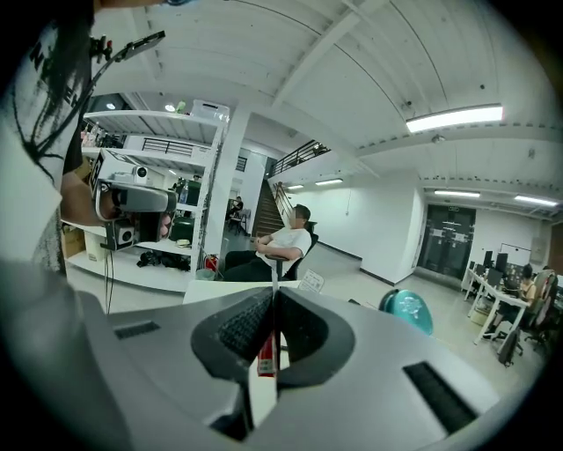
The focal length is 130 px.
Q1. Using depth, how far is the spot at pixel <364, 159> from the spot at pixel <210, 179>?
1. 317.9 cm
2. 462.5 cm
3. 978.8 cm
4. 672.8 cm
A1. 1. 317.9 cm

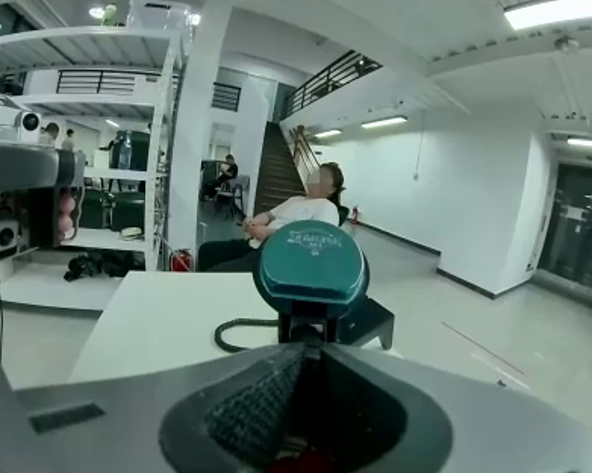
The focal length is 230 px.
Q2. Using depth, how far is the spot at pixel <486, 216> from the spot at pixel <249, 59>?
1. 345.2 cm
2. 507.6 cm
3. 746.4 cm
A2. 3. 746.4 cm

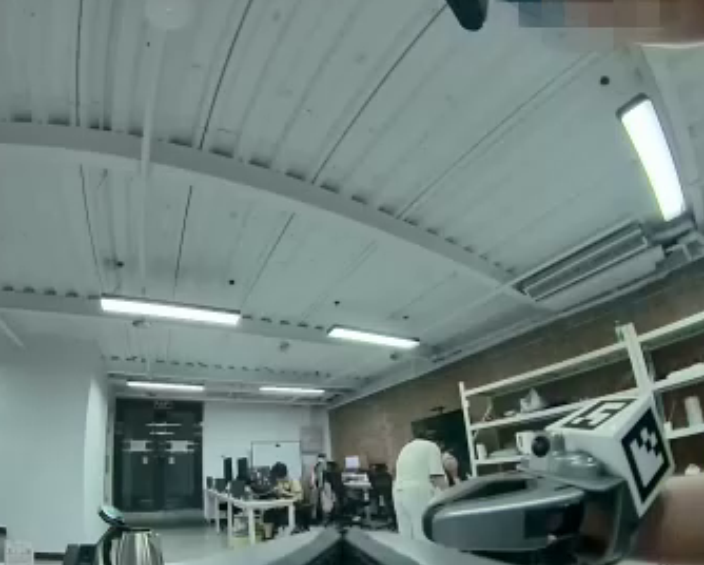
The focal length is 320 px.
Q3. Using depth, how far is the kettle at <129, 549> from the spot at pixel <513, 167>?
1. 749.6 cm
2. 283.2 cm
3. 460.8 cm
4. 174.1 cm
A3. 2. 283.2 cm

